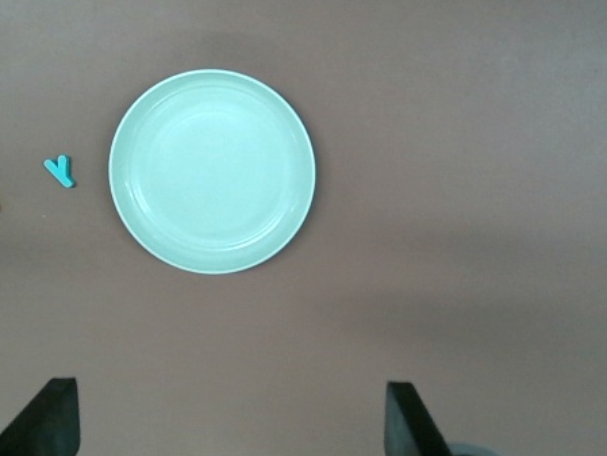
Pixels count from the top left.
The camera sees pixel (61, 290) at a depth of 54.6 cm.
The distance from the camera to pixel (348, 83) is 50.8 cm.
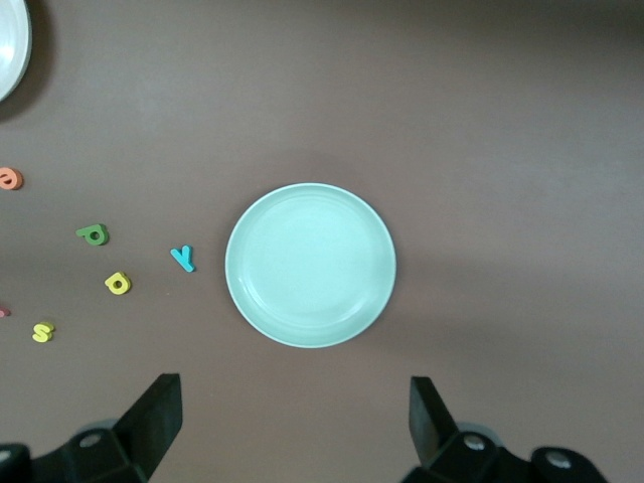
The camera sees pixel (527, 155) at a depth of 45.7 cm.
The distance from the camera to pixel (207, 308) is 49.3 cm.
